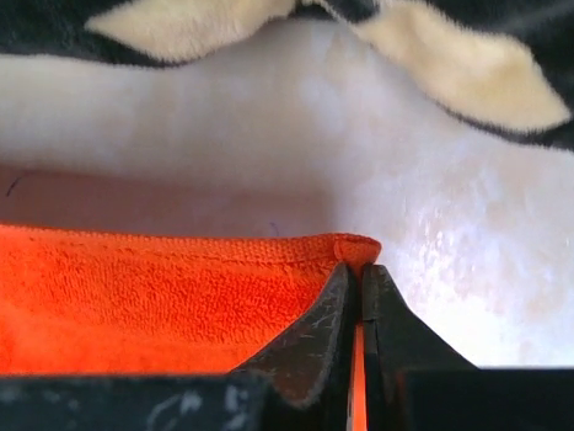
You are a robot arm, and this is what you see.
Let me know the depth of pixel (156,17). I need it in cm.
Estimated at 15.8 centimetres.
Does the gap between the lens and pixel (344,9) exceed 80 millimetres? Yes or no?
Yes
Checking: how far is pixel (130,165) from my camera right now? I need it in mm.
Around 239 millimetres.
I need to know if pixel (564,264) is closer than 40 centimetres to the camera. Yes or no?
Yes
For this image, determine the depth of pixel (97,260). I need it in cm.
Close to 20.3 centimetres.
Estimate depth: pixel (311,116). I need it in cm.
Around 23.0 centimetres.
